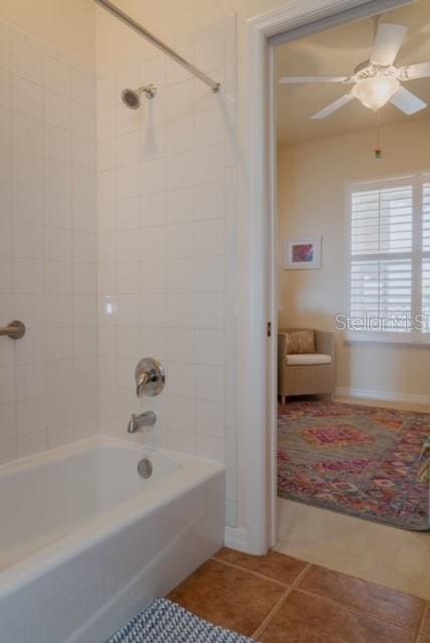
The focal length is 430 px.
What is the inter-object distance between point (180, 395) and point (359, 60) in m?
2.89

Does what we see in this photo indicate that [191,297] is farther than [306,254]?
No

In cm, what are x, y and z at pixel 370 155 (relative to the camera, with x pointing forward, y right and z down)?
(464, 166, -178)

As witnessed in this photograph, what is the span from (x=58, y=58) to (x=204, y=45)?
0.72 meters

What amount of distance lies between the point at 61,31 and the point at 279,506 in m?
2.59

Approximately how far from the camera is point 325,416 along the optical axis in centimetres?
401

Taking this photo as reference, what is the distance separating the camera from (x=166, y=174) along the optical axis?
2031 mm

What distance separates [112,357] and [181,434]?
0.58m

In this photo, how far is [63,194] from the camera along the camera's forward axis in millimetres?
2107

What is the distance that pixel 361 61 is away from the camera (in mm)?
3260

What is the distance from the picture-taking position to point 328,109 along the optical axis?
10.6ft

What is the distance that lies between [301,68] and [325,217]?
182 cm

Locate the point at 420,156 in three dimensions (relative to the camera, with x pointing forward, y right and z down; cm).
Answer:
(439, 208, -168)

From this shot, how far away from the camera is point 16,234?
1.90 meters

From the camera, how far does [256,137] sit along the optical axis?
1.77 metres

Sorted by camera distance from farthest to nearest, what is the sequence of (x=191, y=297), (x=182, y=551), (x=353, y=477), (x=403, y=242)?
(x=403, y=242) → (x=353, y=477) → (x=191, y=297) → (x=182, y=551)

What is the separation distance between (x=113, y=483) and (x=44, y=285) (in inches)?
39.7

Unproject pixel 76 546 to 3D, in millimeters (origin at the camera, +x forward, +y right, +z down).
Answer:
(1245, -397, 646)

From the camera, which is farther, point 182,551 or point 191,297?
point 191,297

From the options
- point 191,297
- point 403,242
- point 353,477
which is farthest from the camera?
point 403,242

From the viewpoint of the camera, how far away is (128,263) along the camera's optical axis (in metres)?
2.19

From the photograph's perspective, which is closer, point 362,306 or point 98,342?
point 98,342

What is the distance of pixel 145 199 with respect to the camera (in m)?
2.11
